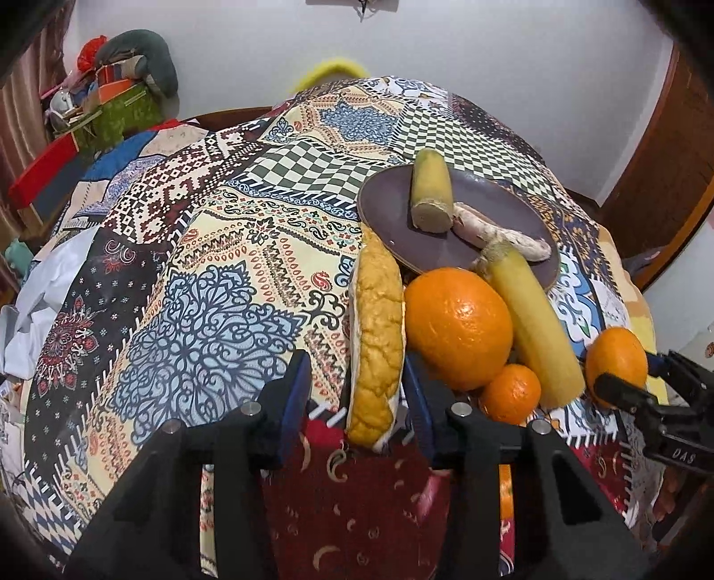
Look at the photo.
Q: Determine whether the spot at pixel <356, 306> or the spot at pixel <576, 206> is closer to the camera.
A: The spot at pixel <356, 306>.
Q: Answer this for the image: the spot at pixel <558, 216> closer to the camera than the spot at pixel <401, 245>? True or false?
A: False.
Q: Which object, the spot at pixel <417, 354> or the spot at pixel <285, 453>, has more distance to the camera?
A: The spot at pixel <417, 354>.
